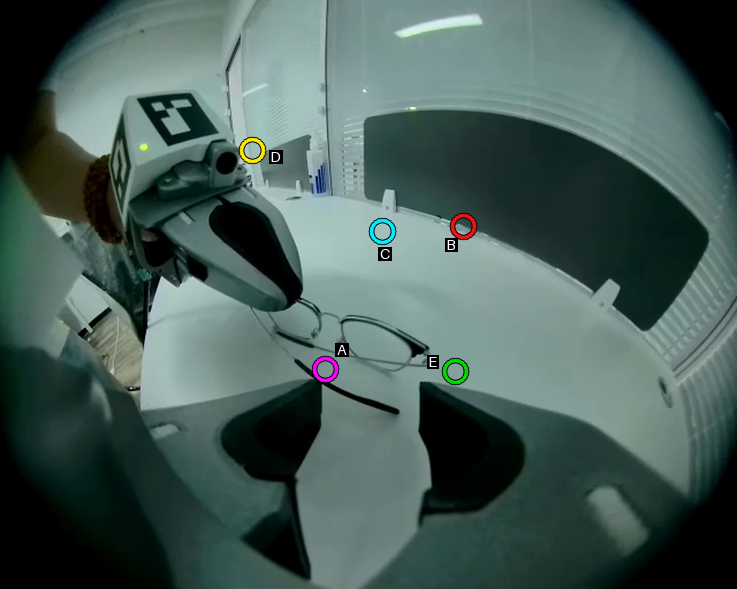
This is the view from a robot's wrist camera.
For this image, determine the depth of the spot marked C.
Depth: 352 millimetres.

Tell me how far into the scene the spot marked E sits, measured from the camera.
138 millimetres.

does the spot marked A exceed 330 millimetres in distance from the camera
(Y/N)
N

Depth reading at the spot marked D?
Maybe 925 millimetres.

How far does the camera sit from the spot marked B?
Maybe 355 millimetres.

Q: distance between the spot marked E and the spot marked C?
I'd say 296 millimetres.

